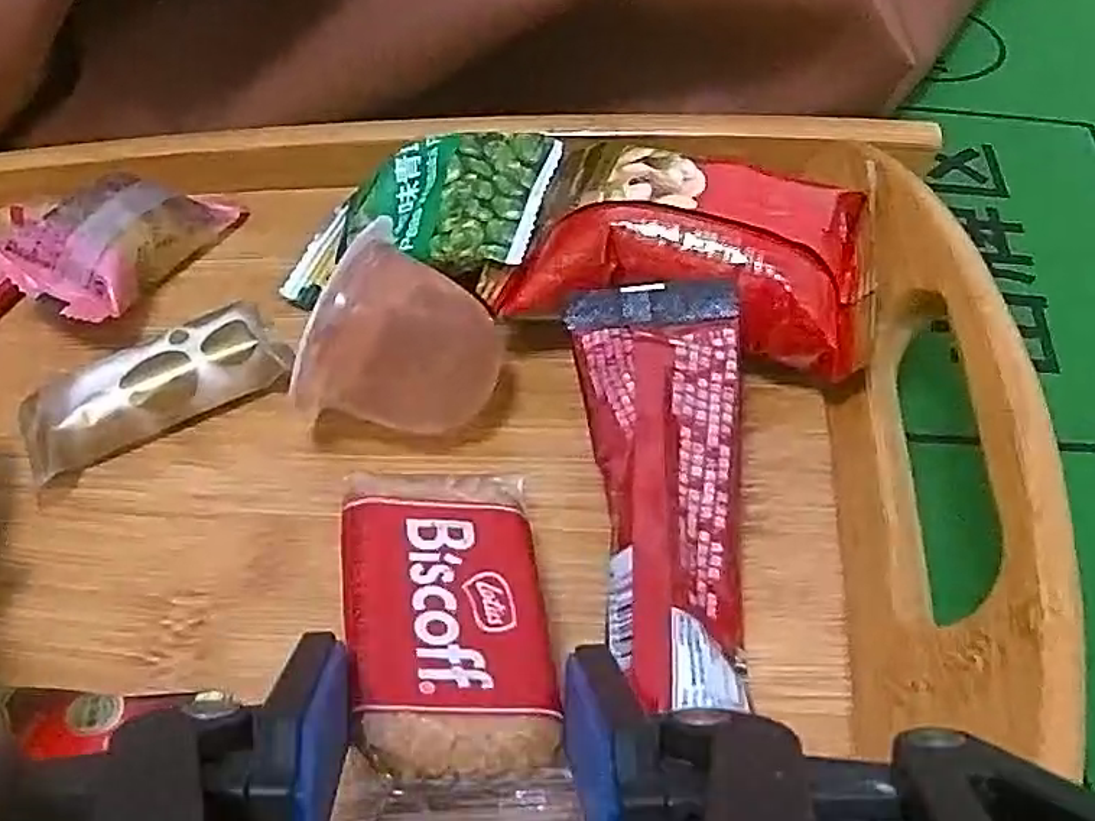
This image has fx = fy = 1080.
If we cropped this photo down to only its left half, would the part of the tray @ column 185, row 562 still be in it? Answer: Yes
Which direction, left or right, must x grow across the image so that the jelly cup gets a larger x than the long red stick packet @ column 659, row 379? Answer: Left
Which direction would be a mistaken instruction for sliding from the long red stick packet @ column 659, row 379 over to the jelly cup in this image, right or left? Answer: Right
